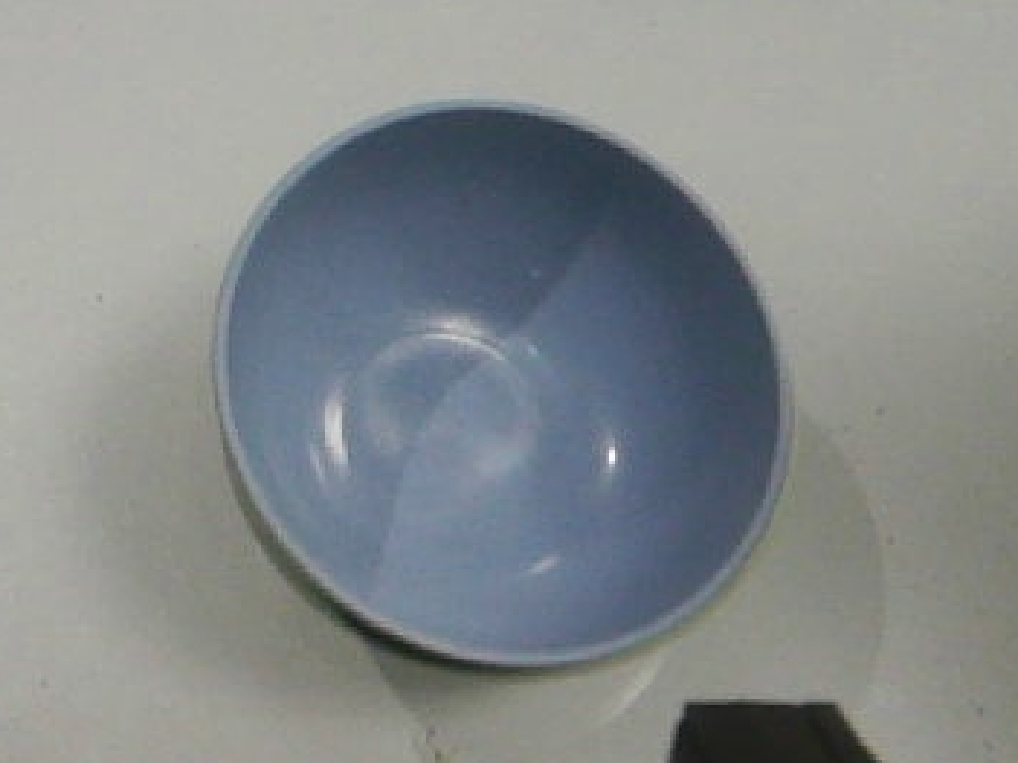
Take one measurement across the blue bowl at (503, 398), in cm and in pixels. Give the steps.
Actual size ≈ 13.2 cm
Edges: (287, 176), (710, 598)
Apparent size = √((710 - 287)² + (598 - 176)²) = 598 px
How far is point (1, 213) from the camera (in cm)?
42.1
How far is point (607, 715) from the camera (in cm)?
36.5
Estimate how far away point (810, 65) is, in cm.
43.2
